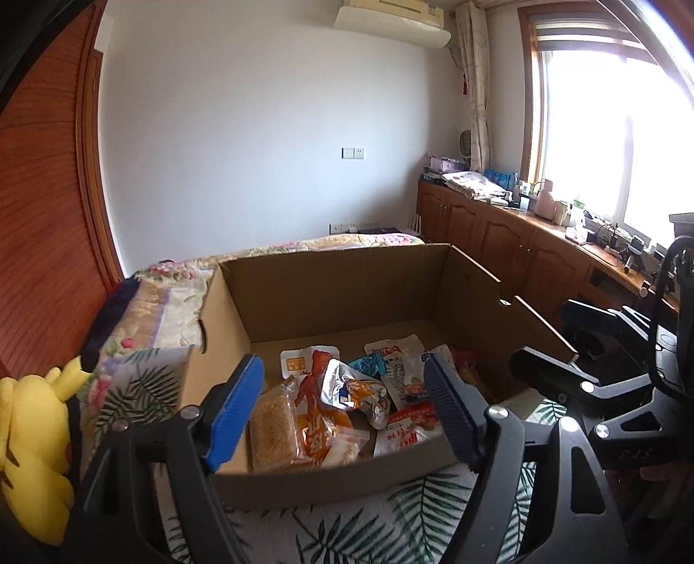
Query: The brown cake bar at x=270, y=433 and the silver packet at x=347, y=386: which of them is farther from the lens?
Result: The silver packet.
Query: The open cardboard box at x=338, y=278 and the orange packet at x=319, y=416: which of them is farther from the lens?
Result: The open cardboard box.
Query: The surface at x=309, y=441 and the surface at x=146, y=217: which of them is farther from the lens?
Result: The surface at x=146, y=217.
